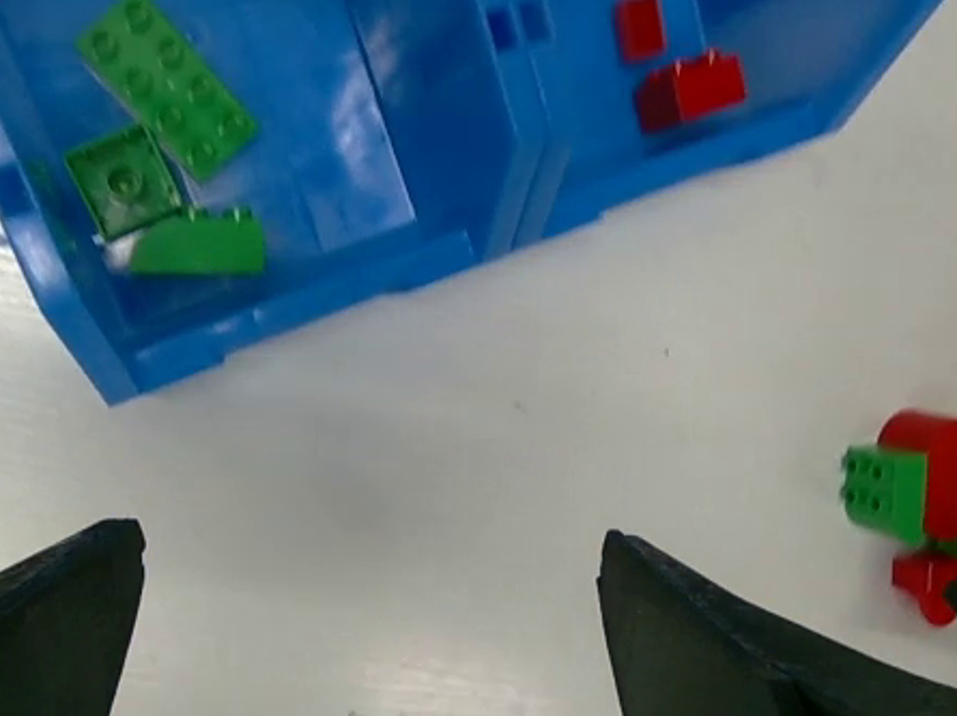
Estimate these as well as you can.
Fingers open to 20 millimeters. Is the green lego at (134,46) too wide for them? Answer: Yes
Tell me: right or left, which way does the green brick at (884,480) have to move to be centred across the width of the photo? Answer: Left
what's the camera-frame offset from the green lego at (134,46) to the green brick at (884,480) (left/right, up/down, forward/back)? Answer: Right: 336 millimeters, then down: 160 millimeters, then forward: 114 millimeters
The spot occupied by the blue bin at (439,89) is where the green brick at (884,480) needs to end up; what move in the camera's left/right, up/down and forward/back directions gets it there? Answer: Left: 227 millimeters, then up: 134 millimeters, then back: 137 millimeters
Using the green lego at (134,46) as the anchor, say whether the red lego at (641,29) is right or left of it in the image. Answer: Right
In the image, should the red lego at (641,29) move up or down to reach the green brick at (884,480)? Answer: Down
